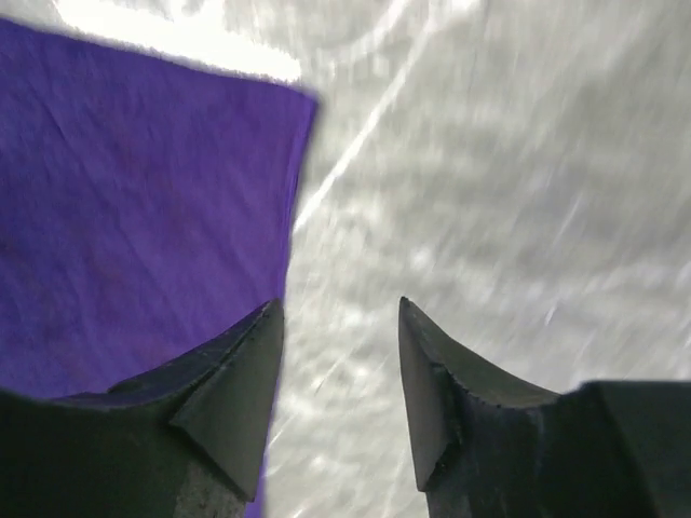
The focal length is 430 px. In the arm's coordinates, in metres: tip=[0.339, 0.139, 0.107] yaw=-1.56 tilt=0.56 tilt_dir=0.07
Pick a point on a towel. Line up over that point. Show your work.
Towel: at (140, 215)
Spot straight below the gripper: (353, 234)
Offset right in the picture ~ -0.121 m
Offset up in the picture ~ 0.011 m
Picture right, in the arm's axes = (cos(yaw), sin(yaw)) = (cos(-1.56), sin(-1.56)) = (0.011, -1.000)
Picture up, in the arm's axes = (-sin(yaw), cos(yaw)) = (1.000, 0.011)
Move = offset right * picture right + offset up * picture up = -0.121 * (0.011, -1.000) + 0.011 * (1.000, 0.011) = (0.010, 0.121) m
Goal = tip + move = (0.339, 0.139) + (0.010, 0.121) = (0.349, 0.260) m
Distance to move = sqrt(0.010**2 + 0.121**2) = 0.121 m
Lined up to begin with (within 0.02 m)? 0.121 >= 0.02, so no
